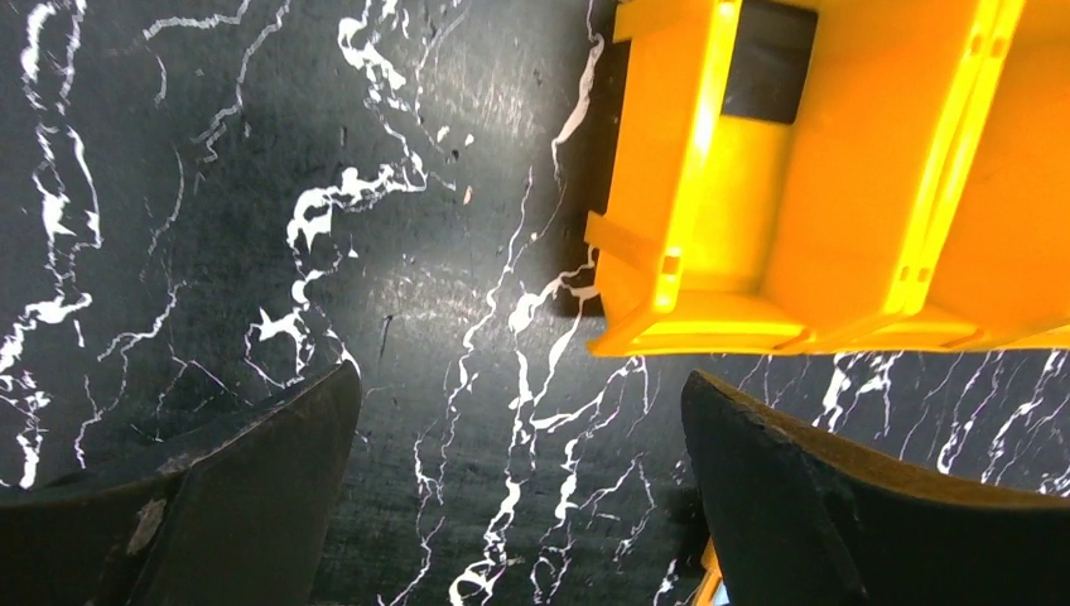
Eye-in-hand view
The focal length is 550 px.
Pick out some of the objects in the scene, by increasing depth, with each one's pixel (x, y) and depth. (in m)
- yellow plastic storage bin: [823, 231]; 0.260 m
- black rectangular object: [769, 68]; 0.264 m
- yellow plastic storage bin: [929, 325]; 0.290 m
- yellow plastic storage bin: [1003, 268]; 0.290 m

